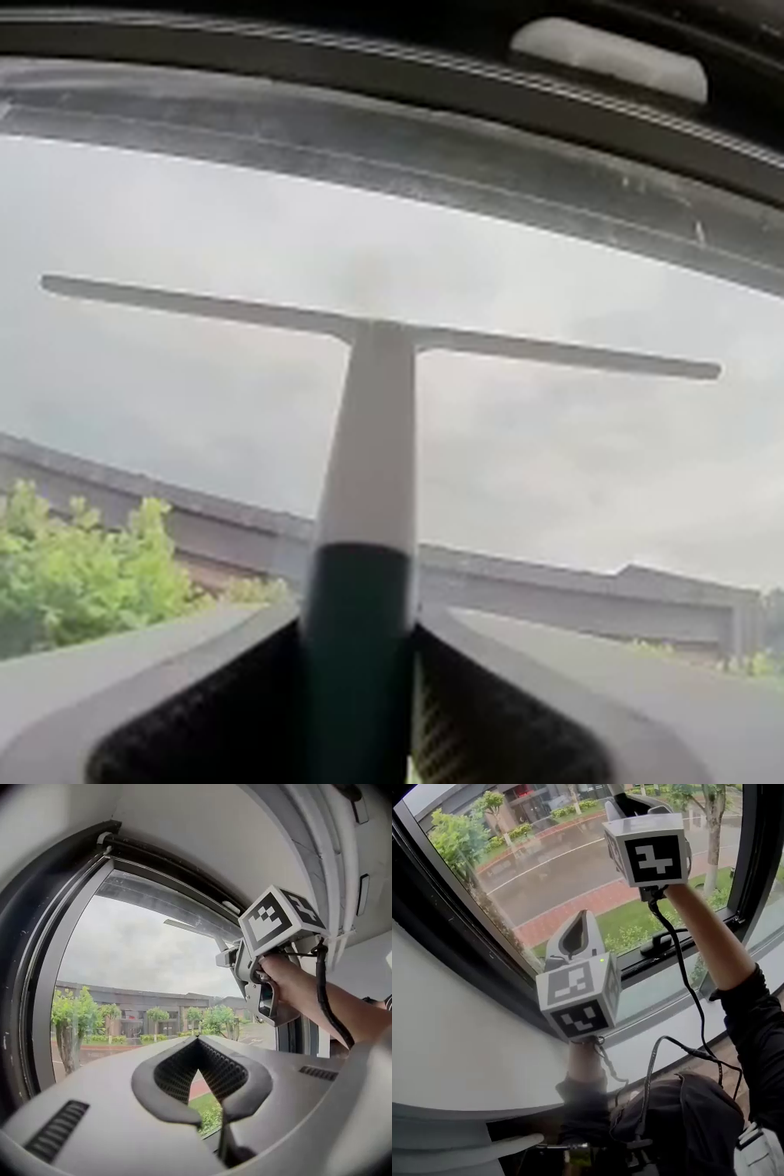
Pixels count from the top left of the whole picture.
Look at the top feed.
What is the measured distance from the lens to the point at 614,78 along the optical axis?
16.9 cm

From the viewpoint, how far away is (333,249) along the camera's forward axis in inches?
8.83

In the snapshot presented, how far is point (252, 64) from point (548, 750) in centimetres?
30.7

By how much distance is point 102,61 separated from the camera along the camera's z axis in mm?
253

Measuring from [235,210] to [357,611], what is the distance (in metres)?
0.202

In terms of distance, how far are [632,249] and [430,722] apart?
0.234 m

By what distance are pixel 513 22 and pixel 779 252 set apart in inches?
8.18

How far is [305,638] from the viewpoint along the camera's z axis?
9.3cm

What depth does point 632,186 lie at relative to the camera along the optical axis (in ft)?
0.858

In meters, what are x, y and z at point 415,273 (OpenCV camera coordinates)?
(0.011, -0.051, 0.222)

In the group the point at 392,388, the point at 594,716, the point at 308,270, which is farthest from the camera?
the point at 308,270

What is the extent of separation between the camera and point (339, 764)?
7.9 cm

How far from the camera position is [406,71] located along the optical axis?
9.41 inches

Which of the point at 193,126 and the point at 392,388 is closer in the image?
the point at 392,388

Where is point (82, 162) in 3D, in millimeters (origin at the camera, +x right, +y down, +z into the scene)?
(-166, -121, 240)

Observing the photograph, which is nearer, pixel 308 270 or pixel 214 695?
pixel 214 695

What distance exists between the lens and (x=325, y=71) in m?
0.247
